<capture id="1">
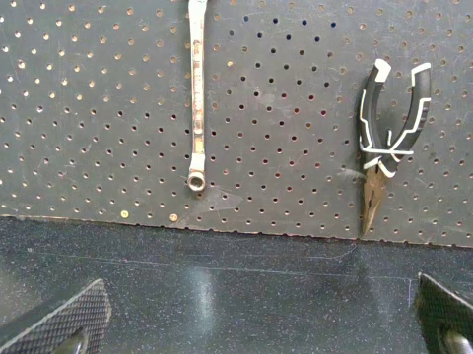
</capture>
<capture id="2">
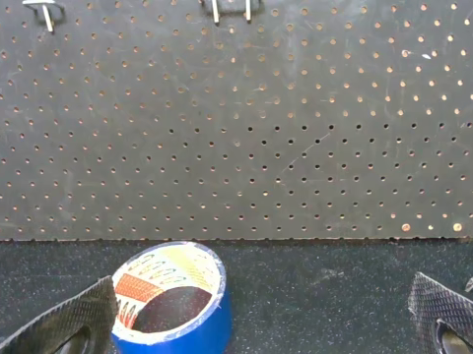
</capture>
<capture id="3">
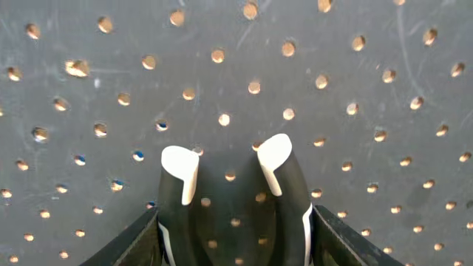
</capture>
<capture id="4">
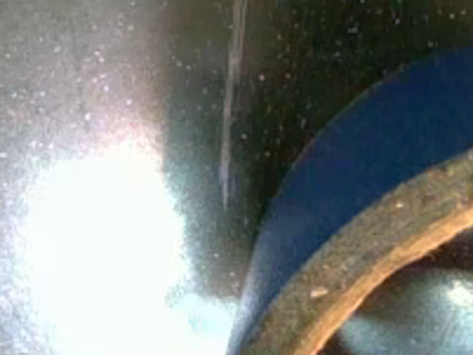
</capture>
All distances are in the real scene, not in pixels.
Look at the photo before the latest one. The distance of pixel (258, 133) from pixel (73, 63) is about 8 cm.
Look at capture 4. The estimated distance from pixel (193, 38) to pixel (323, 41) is 2 cm.
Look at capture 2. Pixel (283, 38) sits 27 cm from the camera.
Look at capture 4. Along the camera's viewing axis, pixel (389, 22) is 12 cm out.
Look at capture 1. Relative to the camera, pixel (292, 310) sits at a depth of 26 cm.
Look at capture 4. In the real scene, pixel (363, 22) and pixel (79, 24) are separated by 4 cm, point to point.
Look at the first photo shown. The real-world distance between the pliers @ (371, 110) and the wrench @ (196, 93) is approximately 16 cm.
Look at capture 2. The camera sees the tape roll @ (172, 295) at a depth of 28 cm.
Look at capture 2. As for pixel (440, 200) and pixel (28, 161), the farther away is pixel (28, 161).
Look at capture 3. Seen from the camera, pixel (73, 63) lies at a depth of 10 cm.
